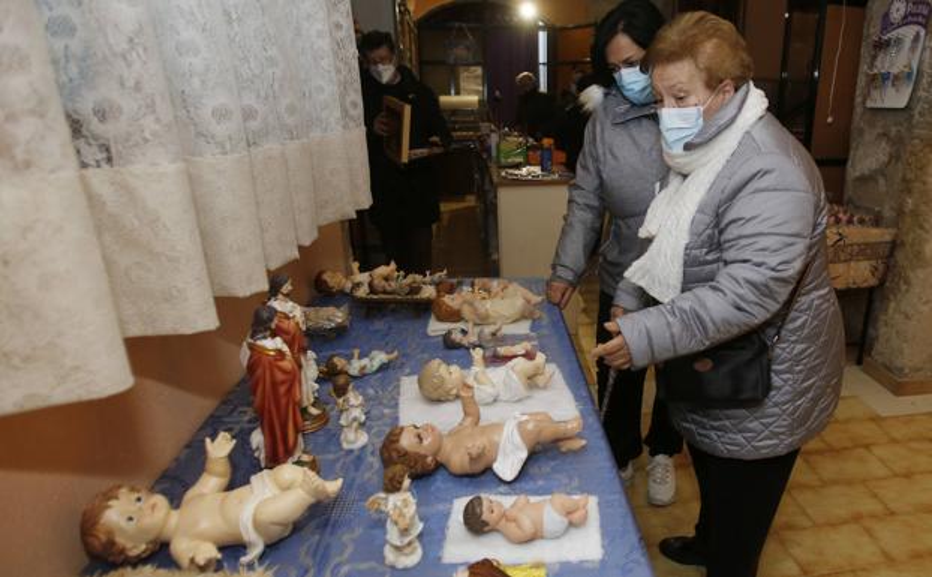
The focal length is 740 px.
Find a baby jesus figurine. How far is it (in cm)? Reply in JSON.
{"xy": [204, 514], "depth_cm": 126.6}
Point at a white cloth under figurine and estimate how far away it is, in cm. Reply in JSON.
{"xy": [490, 412], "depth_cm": 162.5}
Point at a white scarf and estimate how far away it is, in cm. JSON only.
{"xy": [687, 203], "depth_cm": 148.4}
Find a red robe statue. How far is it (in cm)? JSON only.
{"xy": [276, 400], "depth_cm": 140.6}
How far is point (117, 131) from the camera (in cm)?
105.1
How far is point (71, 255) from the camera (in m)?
0.938
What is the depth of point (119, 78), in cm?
103.9
